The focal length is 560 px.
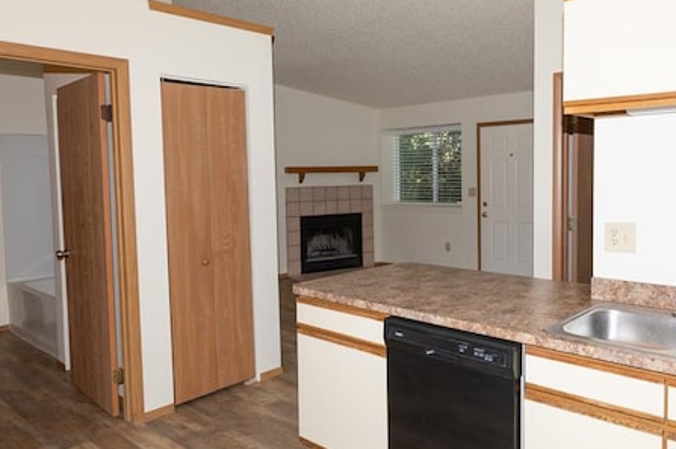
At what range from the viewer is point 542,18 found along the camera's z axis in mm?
3475

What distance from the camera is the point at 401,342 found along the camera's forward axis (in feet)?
7.40

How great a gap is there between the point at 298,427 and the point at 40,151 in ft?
12.9

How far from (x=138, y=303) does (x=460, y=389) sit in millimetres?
2063

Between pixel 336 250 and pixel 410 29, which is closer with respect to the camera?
pixel 410 29

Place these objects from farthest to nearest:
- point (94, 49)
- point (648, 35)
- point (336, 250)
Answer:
1. point (336, 250)
2. point (94, 49)
3. point (648, 35)

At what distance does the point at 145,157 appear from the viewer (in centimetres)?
335

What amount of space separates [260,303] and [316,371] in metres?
1.34

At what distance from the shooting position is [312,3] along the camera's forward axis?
4.64m

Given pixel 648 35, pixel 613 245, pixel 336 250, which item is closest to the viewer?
pixel 648 35

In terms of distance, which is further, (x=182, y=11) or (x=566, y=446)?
(x=182, y=11)

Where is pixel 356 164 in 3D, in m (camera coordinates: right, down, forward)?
(0.28, -0.90, 8.32)

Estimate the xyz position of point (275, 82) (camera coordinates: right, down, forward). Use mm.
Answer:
(-800, -1869, 7416)

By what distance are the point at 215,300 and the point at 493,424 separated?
2205 mm

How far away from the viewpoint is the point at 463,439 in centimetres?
208

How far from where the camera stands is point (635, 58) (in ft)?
6.01

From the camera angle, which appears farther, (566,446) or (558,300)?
(558,300)

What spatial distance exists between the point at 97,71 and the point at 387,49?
3.13 m

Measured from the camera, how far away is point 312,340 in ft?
8.88

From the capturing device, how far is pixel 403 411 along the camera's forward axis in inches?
90.3

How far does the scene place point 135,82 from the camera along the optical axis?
10.8ft

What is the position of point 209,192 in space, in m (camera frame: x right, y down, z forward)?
(-0.81, -0.20, 3.65)

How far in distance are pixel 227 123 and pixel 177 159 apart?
16.9 inches
